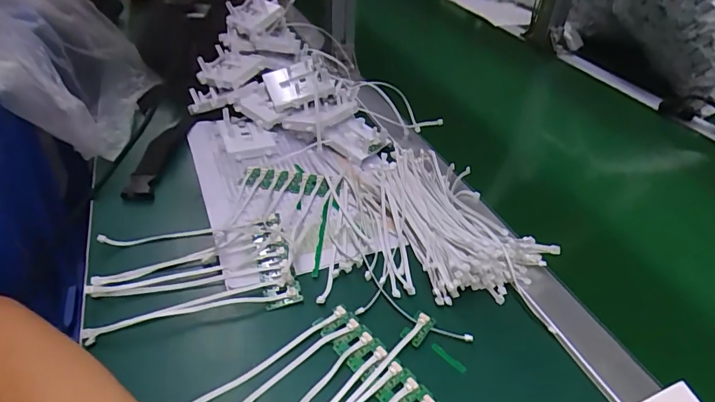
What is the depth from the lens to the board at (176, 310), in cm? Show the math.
Edge pixels: (81, 337), (298, 291)
True size across the view ≈ 17.8 cm
Size in pixels = √((298 - 81)² + (337 - 291)²) = 222 px
Focal length ≈ 460 px
Depth = focal length × true size / size in pixels = 460 × 17.8 / 222 = 36.9 cm
